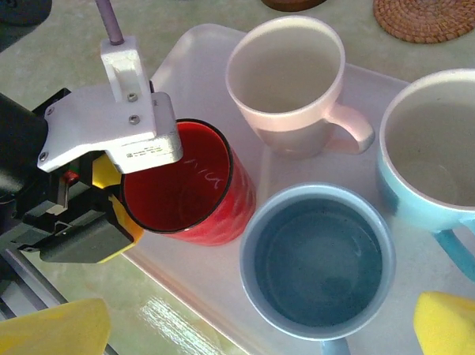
<question>Gust hitting the light blue cup at 446,149 on its centre-facing side: would it move left or right in the photo?</question>
<answer>Right.</answer>
<question>If a robot asked for the item further left, in the camera's view, chose wrongly, which did it take, the light blue cup at 446,149 or the grey-blue cup at 315,264?</question>
<answer>The light blue cup.</answer>
<question>Suppose a grasp at the current spot misses the glossy red cup at 178,193. Seen from the camera, which side of the empty grasp is the glossy red cup at 178,193 on, right or left?</question>
<answer>Left.</answer>
<question>Would nudging the camera rightward bring the grey-blue cup at 315,264 closer to the middle of the view?</question>
<answer>Yes.</answer>
